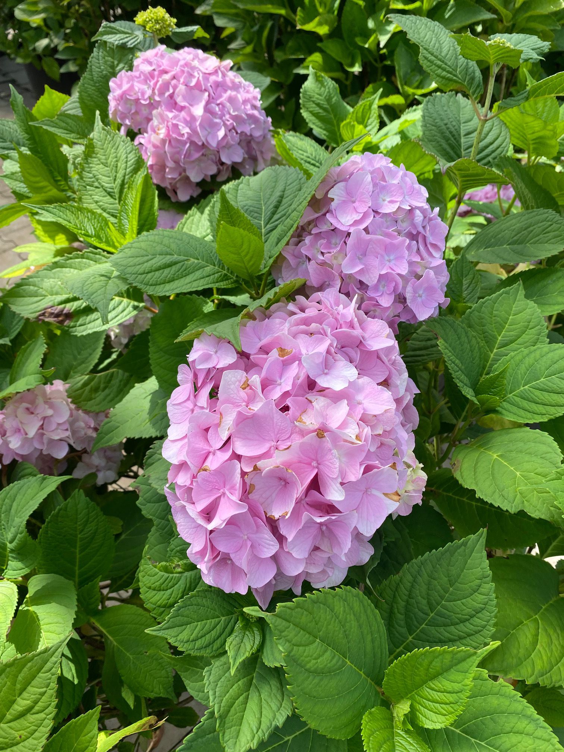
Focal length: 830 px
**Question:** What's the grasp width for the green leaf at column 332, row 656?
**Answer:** Approximately 6.1 cm

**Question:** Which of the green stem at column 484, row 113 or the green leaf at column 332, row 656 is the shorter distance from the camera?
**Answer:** The green leaf

